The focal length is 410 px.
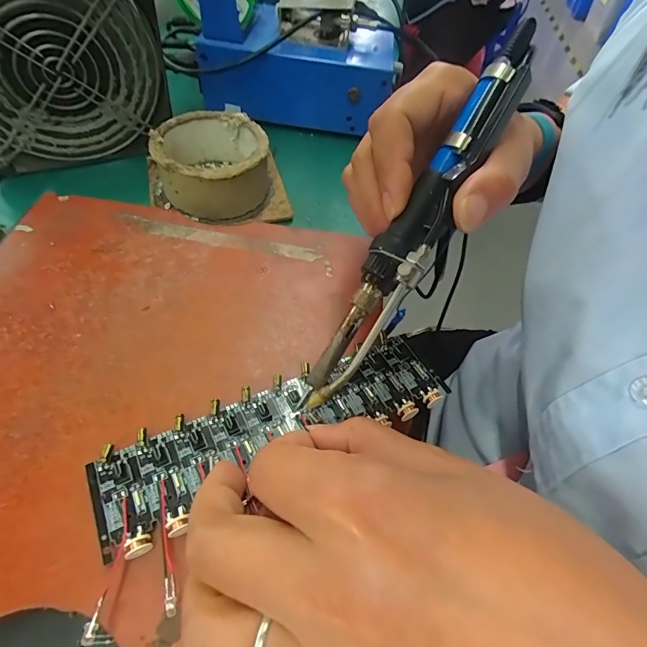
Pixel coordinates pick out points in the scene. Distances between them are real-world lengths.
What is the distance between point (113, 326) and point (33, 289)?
2.11 inches

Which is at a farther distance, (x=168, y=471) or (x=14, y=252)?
(x=14, y=252)

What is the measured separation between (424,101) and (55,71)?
0.269m

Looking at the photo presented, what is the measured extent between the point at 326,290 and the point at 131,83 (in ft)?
0.767

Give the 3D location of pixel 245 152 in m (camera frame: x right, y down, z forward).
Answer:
(-0.069, -0.151, 0.362)

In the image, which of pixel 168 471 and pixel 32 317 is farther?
pixel 32 317

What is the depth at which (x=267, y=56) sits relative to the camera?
36.3 centimetres

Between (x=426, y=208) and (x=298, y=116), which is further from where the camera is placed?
(x=298, y=116)

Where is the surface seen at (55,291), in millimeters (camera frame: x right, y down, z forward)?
(-148, -17, 226)

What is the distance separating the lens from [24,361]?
200 millimetres

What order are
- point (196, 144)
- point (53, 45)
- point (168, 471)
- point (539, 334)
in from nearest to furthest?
point (168, 471)
point (539, 334)
point (53, 45)
point (196, 144)

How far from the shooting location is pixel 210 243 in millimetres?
263

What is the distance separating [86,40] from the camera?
284mm

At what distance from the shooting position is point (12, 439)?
7.02 inches

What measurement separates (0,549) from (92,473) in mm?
37

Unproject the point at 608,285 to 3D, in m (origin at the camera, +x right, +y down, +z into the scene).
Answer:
(0.132, -0.018, 0.190)

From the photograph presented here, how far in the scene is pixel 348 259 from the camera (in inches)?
10.31

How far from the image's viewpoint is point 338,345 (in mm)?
190

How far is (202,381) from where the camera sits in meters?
0.204

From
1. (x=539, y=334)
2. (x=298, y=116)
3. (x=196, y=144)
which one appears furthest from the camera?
(x=298, y=116)

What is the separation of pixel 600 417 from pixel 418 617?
5.19 inches

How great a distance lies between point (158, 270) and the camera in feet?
0.802

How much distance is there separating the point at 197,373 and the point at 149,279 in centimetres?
7.0
